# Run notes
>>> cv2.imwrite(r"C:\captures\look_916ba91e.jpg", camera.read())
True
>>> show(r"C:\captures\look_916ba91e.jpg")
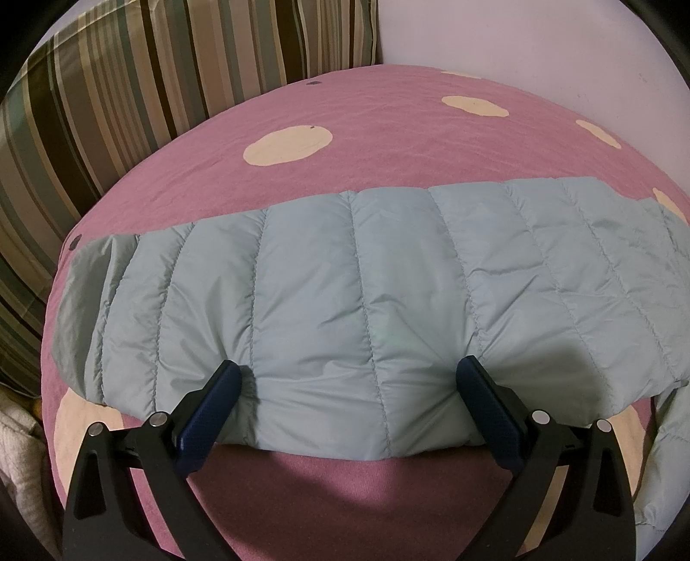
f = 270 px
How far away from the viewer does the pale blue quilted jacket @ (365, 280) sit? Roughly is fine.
125 millimetres.

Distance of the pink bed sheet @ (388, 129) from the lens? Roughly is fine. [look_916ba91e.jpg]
246 millimetres.

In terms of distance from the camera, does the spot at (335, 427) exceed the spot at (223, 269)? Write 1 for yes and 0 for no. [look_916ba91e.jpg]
0

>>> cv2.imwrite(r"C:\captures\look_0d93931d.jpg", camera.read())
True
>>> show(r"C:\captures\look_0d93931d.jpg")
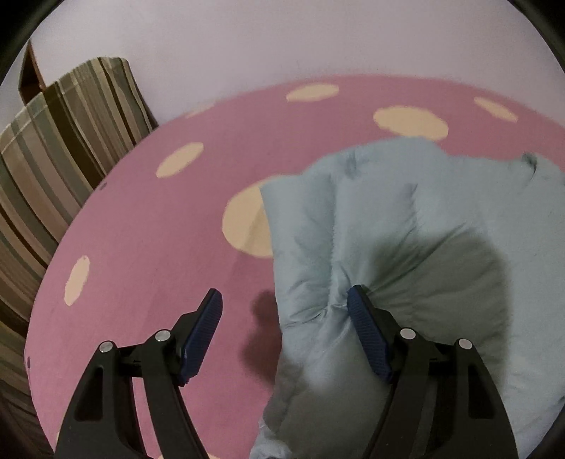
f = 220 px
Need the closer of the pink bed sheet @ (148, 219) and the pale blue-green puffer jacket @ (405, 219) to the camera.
The pale blue-green puffer jacket.

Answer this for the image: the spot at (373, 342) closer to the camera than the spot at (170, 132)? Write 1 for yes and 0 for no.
1

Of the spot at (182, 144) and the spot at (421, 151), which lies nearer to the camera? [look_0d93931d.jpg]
The spot at (421, 151).

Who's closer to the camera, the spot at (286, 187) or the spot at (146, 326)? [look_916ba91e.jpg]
The spot at (146, 326).

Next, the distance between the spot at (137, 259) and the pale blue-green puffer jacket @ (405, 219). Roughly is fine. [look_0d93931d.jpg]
252 millimetres.

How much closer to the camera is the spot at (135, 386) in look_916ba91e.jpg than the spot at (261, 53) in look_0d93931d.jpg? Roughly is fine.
315 millimetres.

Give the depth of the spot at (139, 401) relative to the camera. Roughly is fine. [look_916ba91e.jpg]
97 millimetres.

